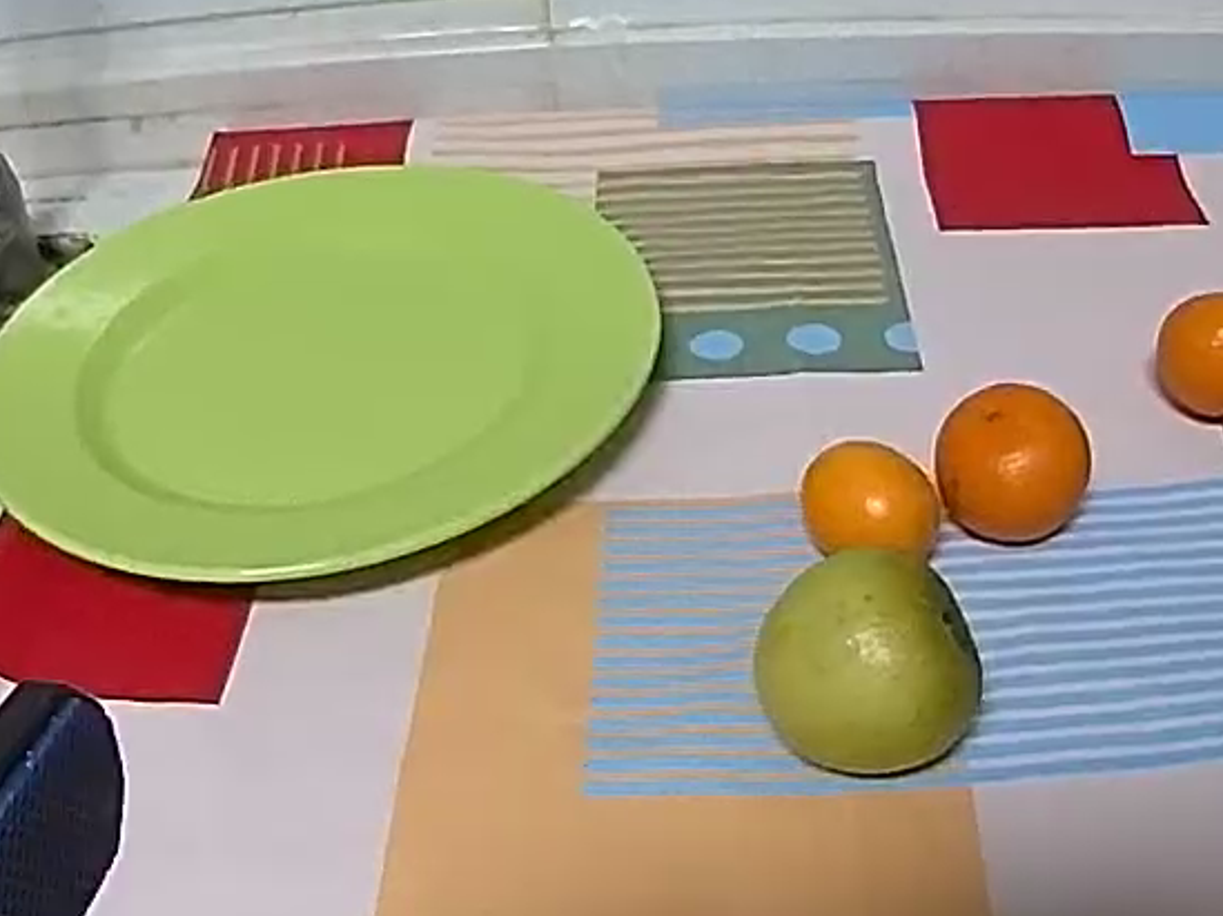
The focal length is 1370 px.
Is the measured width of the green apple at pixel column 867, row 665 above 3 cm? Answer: Yes
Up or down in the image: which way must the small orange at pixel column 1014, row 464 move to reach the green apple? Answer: Down
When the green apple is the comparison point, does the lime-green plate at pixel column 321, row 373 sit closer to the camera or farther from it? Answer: Farther
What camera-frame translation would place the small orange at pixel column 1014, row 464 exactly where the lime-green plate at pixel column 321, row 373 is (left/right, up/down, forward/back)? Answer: Left 19.7 cm, up 1.9 cm, forward 8.4 cm
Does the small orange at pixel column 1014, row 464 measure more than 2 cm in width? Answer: Yes
